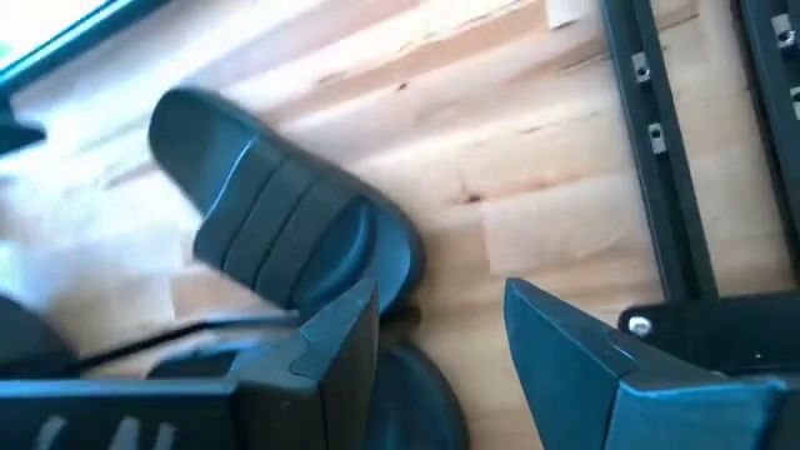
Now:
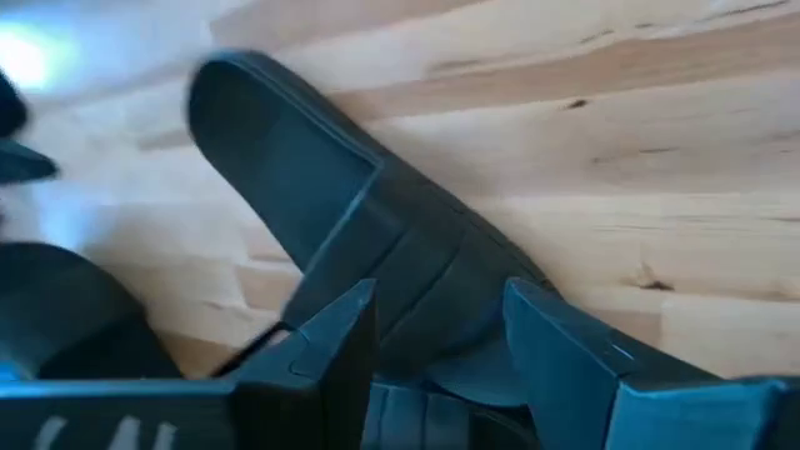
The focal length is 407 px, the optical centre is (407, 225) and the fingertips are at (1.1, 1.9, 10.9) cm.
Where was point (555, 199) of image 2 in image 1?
[400, 151]
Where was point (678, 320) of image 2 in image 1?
[492, 223]
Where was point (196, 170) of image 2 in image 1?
[152, 194]
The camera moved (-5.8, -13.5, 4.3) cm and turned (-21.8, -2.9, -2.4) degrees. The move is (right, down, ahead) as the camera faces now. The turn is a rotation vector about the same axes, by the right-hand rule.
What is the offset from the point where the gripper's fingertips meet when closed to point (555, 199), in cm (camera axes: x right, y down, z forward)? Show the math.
Same point in image 1: (400, 151)
Lens distortion: small
With the camera's turn undone = (400, 151) rotated by (21.8, 2.9, 2.4) degrees = (429, -30)
Parallax in y = -30 - 199 = -229 px
Pixels from centre = -30 - 225 = -255 px
Depth = (focal length × move down - pixels from centre × move ahead) / parallax = (407 × (-13.5) - (-255) × 4.3) / (-229) = (-5494.5 - (-1096.5)) / (-229) = -4398 / (-229) = 19.2 cm
Right of the camera = (x - centre x) × depth / focal length = (555 - 407) × 19.2 / 407 = 7.0 cm
Down from the camera = (y - centre y) × depth / focal length = (199 - 225) × 19.2 / 407 = -1.2 cm
Offset = (right, down, depth) - fingertips = (7.0, -1.2, 19.2) - (1.1, 1.9, 10.9) = (5.9, -3.1, 8.3) cm
Would the fingertips close on that exact spot? no
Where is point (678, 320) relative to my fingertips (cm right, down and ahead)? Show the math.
Same point in image 1: (492, 223)
Lens distortion: small
With the camera's turn undone = (492, 223) rotated by (21.8, 2.9, 2.4) degrees = (525, 63)
Parallax in y = 63 - 320 = -257 px
Pixels from centre = 63 - 225 = -162 px
Depth = (focal length × move down - pixels from centre × move ahead) / parallax = (407 × (-13.5) - (-162) × 4.3) / (-257) = (-5494.5 - (-696.6)) / (-257) = -4797.9 / (-257) = 18.7 cm
Right of the camera = (x - centre x) × depth / focal length = (678 - 407) × 18.7 / 407 = 12.5 cm
Down from the camera = (y - centre y) × depth / focal length = (320 - 225) × 18.7 / 407 = 4.4 cm
Offset = (right, down, depth) - fingertips = (12.5, 4.4, 18.7) - (1.1, 1.9, 10.9) = (11.4, 2.5, 7.8) cm
Would the fingertips close on that exact spot? no
